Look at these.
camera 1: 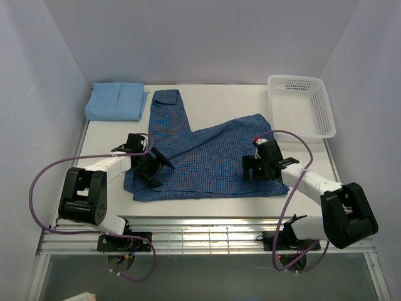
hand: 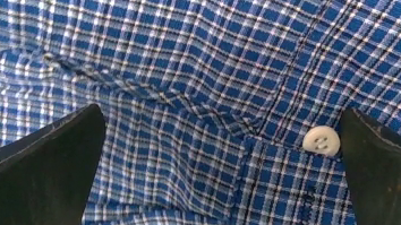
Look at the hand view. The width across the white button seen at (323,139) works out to 12 millimetres.
